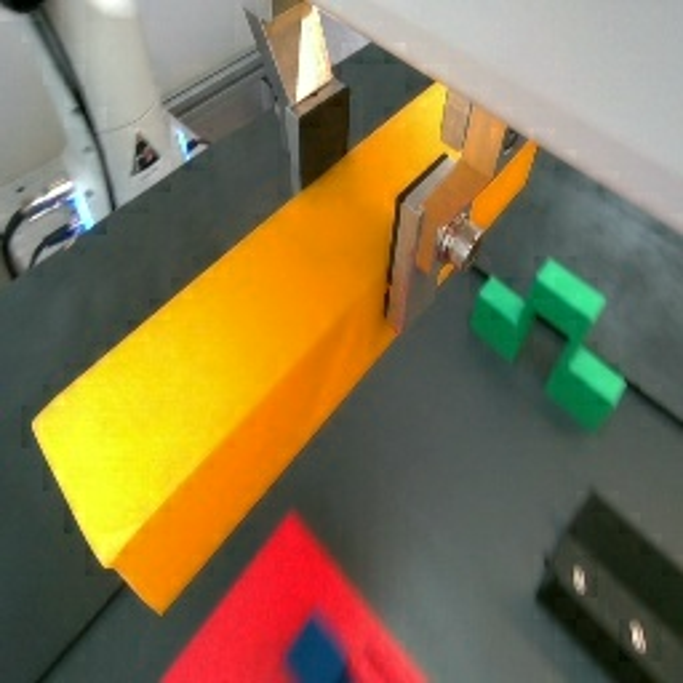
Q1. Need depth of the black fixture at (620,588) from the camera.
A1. 37 centimetres

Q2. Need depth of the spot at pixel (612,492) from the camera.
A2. 41 centimetres

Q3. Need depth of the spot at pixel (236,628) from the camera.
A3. 31 centimetres

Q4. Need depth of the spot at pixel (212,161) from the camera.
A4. 41 centimetres

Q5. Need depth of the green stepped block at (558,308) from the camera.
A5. 41 centimetres

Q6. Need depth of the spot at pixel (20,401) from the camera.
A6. 32 centimetres

